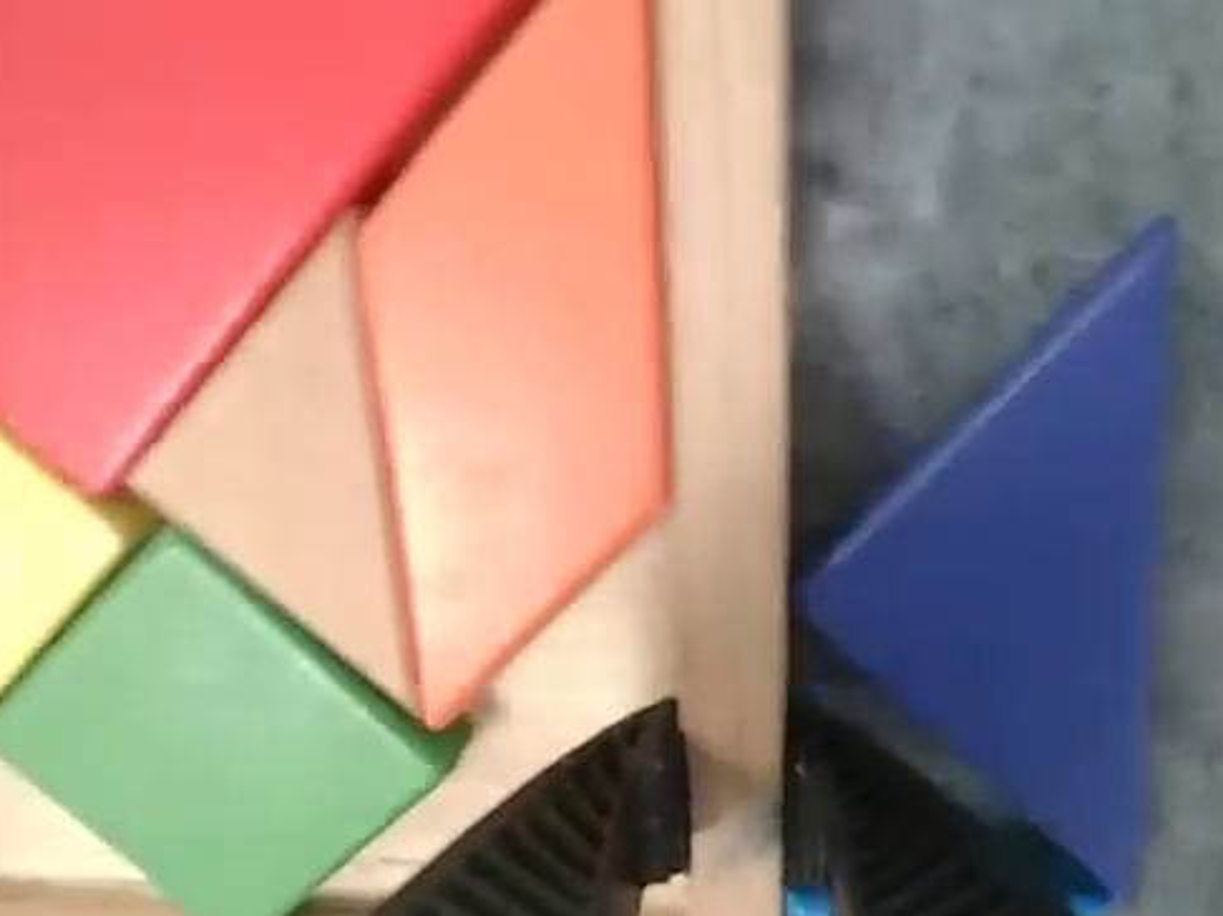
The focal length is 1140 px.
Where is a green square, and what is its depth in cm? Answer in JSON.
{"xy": [187, 720], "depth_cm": 12.5}
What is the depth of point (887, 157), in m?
0.103
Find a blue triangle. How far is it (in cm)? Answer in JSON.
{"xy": [985, 590], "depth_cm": 11.7}
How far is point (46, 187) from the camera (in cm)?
10.8
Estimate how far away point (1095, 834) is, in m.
0.127
